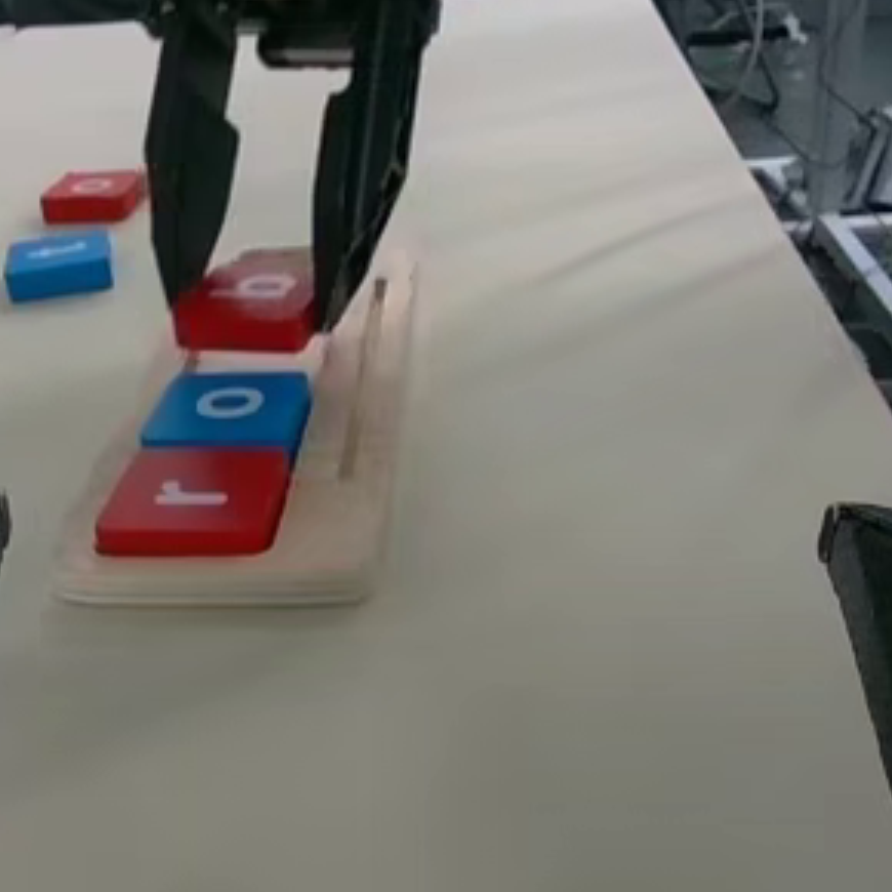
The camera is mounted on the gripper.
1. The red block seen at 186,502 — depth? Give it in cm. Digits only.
25
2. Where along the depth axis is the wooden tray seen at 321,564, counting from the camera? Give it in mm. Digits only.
230
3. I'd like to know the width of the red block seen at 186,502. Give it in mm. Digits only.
37
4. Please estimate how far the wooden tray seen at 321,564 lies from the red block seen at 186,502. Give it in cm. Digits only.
4
